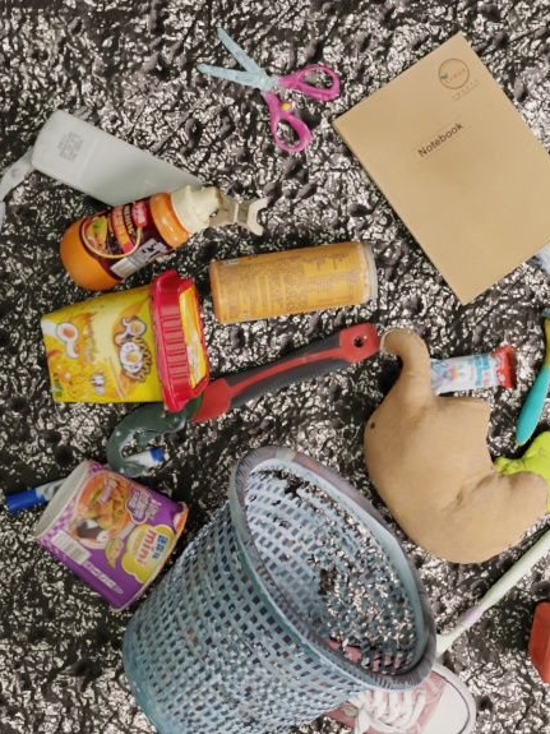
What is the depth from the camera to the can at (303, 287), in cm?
105.8
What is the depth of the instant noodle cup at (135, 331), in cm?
102.4
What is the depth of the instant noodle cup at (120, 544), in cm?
102.6
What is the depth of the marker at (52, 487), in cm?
107.1
